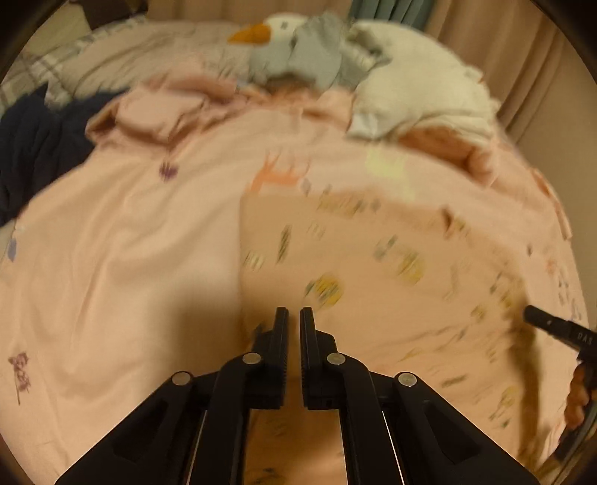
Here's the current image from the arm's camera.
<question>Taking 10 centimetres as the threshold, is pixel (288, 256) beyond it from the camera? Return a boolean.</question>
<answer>True</answer>
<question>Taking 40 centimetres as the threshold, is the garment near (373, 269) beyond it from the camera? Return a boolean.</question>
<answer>False</answer>
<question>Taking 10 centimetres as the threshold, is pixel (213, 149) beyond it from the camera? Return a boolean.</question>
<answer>True</answer>
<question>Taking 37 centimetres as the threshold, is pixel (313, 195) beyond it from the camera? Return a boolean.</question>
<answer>False</answer>
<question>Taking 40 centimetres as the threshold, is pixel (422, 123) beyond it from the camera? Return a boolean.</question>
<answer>False</answer>
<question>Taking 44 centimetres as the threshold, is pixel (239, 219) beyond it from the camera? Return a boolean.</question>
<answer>False</answer>
